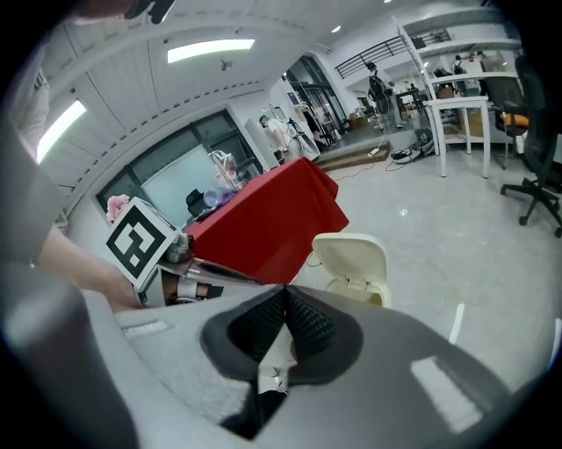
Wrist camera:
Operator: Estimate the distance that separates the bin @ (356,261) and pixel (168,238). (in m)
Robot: about 0.376 metres
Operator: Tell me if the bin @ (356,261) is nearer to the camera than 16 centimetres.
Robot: no
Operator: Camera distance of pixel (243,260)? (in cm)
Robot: about 31.8 centimetres
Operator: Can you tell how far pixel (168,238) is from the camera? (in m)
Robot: about 0.103 metres
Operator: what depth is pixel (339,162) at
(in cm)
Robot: about 254.6 centimetres
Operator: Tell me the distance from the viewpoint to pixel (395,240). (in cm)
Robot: about 79.2 centimetres
